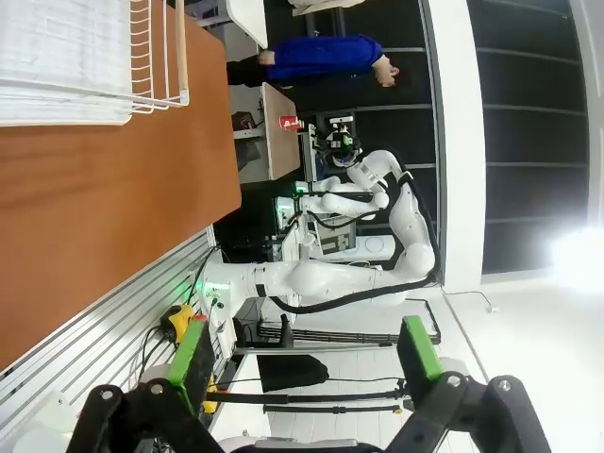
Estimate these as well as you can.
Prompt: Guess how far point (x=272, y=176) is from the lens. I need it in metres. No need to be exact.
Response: 2.14 metres

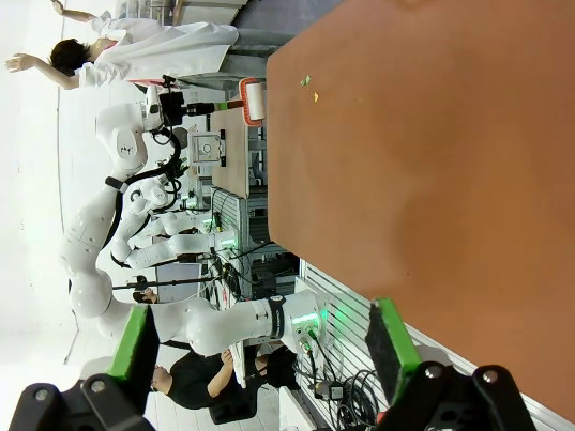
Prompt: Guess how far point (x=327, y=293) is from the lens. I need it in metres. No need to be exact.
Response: 1.08 metres

